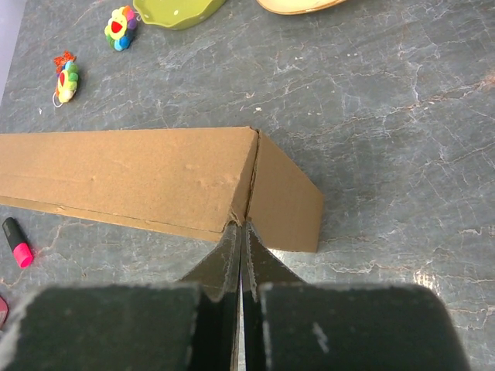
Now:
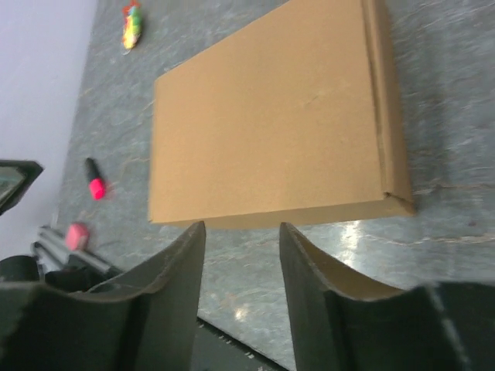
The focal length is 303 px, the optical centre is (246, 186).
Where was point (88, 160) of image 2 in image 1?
[9, 219]
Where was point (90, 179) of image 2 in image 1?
[13, 244]
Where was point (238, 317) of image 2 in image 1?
out of view
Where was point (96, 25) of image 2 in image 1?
[15, 67]
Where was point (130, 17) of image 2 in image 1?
[65, 71]
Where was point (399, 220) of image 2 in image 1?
hidden
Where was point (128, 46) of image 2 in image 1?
[62, 100]
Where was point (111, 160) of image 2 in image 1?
[42, 221]
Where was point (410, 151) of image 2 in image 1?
[352, 235]
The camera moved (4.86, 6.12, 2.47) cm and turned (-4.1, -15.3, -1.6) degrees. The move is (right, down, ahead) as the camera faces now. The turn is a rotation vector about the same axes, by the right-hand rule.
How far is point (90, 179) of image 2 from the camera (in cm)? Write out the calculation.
In image 1: (13, 244)
Lens distortion: small
Without the rotation = (13, 244) rotated by (4.1, 15.3, 1.6) degrees = (122, 211)
Parallax in x = 122 - 90 = 32 px
Pixels from centre = 122 - 246 = -124 px
Depth = (focal length × move right - pixels from centre × move ahead) / parallax = (303 × 4.86 - (-124) × 2.47) / 32 = (1472.58 - (-306.28)) / 32 = 1778.86 / 32 = 55.6 cm
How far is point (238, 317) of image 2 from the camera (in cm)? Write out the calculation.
In image 1: out of view, so can't triangulate
Estimated depth ≈ 32.3 cm
